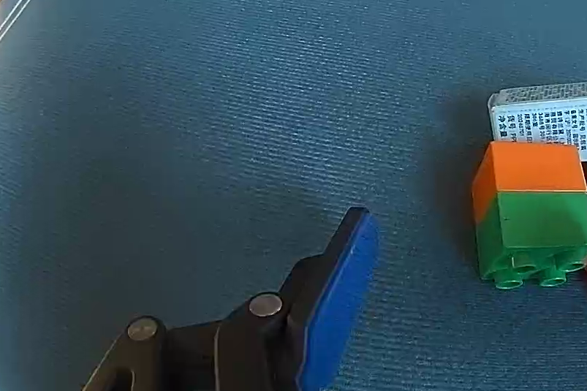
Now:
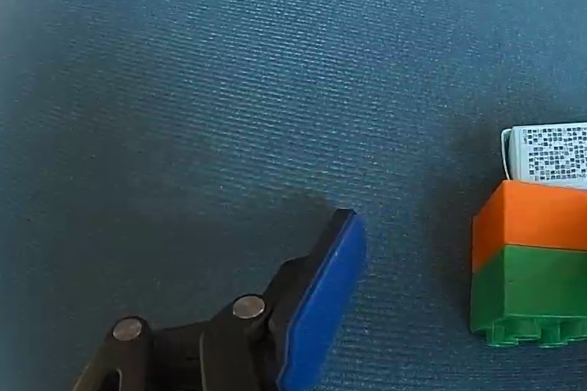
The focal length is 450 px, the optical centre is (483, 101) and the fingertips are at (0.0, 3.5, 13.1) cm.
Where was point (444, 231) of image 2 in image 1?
[444, 191]
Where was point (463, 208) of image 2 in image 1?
[461, 170]
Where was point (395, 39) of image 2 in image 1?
[401, 41]
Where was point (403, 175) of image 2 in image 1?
[407, 150]
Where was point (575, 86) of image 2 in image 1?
[564, 78]
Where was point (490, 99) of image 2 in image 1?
[483, 89]
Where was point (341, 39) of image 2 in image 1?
[355, 42]
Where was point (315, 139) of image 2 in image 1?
[332, 122]
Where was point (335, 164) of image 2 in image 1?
[348, 141]
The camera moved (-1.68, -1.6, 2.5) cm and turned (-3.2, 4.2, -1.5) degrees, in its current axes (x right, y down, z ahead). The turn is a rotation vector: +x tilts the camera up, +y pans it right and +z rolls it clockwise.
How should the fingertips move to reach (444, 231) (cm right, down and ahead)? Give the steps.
Same point in image 1: (444, 191)
Lens distortion: small
Corrected for the turn = (444, 191) rotated by (3.2, -4.2, 1.5) degrees = (409, 164)
Shift in y = 164 - 231 = -67 px
Pixels from centre = 164 - 101 = 63 px
Depth = (focal length * move down - pixels from centre * move ahead) / shift = (450 * (-1.6) - 63 * 2.5) / (-67) = (-720 - 157.5) / (-67) = -877.5 / (-67) = 13.1 cm
Right of the camera = (x - centre x) * depth / focal length = (444 - 483) * 13.1 / 450 = -1.1 cm
Down from the camera = (y - centre y) * depth / focal length = (231 - 101) * 13.1 / 450 = 3.8 cm
From the fingertips = (right, down, depth) - fingertips = (-1.1, 3.8, 13.1) - (0.0, 3.5, 13.1) = (-1.1, 0.3, 0.0) cm
Between the fingers? yes
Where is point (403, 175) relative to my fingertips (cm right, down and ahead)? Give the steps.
Same point in image 1: (407, 150)
Lens distortion: small
Corrected for the turn = (407, 150) rotated by (3.2, -4.2, 1.5) degrees = (372, 123)
Shift in y = 123 - 175 = -52 px
Pixels from centre = 123 - 101 = 22 px
Depth = (focal length * move down - pixels from centre * move ahead) / shift = (450 * (-1.6) - 22 * 2.5) / (-52) = (-720 - 55) / (-52) = -775 / (-52) = 14.9 cm
Right of the camera = (x - centre x) * depth / focal length = (403 - 483) * 14.9 / 450 = -2.6 cm
Down from the camera = (y - centre y) * depth / focal length = (175 - 101) * 14.9 / 450 = 2.5 cm
From the fingertips = (right, down, depth) - fingertips = (-2.6, 2.5, 14.9) - (0.0, 3.5, 13.1) = (-2.6, -1.0, 1.8) cm
Between the fingers? no
